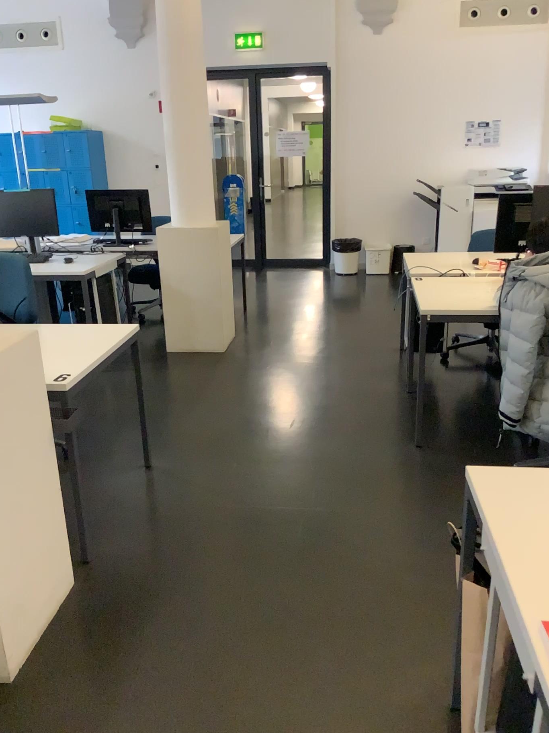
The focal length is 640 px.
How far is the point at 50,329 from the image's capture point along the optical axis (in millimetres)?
2873

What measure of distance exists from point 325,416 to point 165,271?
189cm

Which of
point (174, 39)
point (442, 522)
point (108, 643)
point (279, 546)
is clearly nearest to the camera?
point (108, 643)

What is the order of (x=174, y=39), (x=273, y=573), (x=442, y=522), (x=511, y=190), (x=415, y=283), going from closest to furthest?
(x=273, y=573)
(x=442, y=522)
(x=415, y=283)
(x=511, y=190)
(x=174, y=39)

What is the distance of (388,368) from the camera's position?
14.7 feet

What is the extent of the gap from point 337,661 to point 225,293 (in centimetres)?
334

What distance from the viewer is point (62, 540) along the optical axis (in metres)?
2.23

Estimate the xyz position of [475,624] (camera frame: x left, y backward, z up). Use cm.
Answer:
(-48, -154, -61)

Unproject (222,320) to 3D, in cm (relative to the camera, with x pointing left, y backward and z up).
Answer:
(40, -494, 36)

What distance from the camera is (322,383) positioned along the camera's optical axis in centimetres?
422

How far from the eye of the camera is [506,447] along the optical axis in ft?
10.6

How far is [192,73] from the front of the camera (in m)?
4.44

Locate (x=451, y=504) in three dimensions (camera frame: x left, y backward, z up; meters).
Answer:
(-0.77, -2.82, -0.60)

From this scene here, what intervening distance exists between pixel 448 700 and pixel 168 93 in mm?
4095

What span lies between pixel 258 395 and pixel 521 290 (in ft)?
5.98

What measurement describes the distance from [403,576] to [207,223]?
318 cm

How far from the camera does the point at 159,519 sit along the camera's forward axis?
8.92ft

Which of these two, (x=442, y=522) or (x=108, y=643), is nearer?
(x=108, y=643)

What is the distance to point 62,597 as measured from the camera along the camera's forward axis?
2247 mm

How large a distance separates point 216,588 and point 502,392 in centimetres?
150

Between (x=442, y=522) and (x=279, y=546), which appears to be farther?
(x=442, y=522)

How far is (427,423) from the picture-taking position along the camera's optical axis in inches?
130

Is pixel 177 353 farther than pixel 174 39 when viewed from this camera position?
Yes
